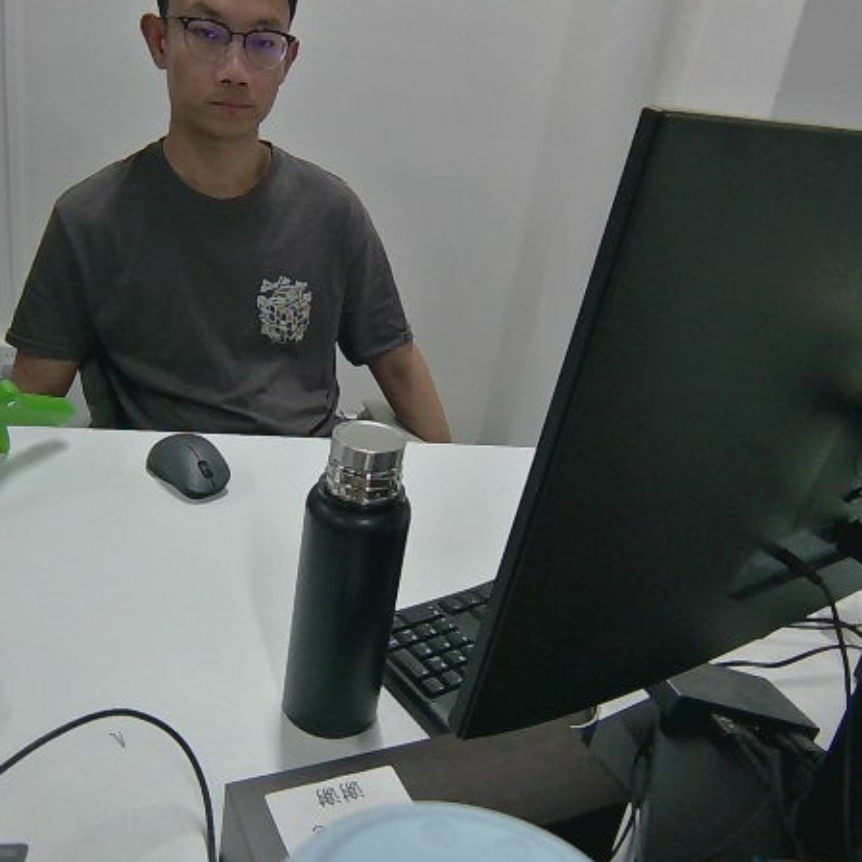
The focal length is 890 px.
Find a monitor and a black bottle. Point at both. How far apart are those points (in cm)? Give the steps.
Monitor: at (759, 409), depth: about 43.3 cm
Black bottle: at (346, 586), depth: about 57.7 cm
Offset in the image plane: about 23.1 cm
Depth offset = 57.7 - 43.3 = 14.4 cm
Straight-line distance = sqrt(offset in the image plane^2 + depth offset^2) = sqrt(23.1^2 + 14.4^2) = 27.2 cm
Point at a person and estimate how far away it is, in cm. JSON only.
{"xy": [210, 279], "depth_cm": 122.9}
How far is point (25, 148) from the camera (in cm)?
198.1
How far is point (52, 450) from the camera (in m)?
0.962
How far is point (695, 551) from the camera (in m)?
0.474
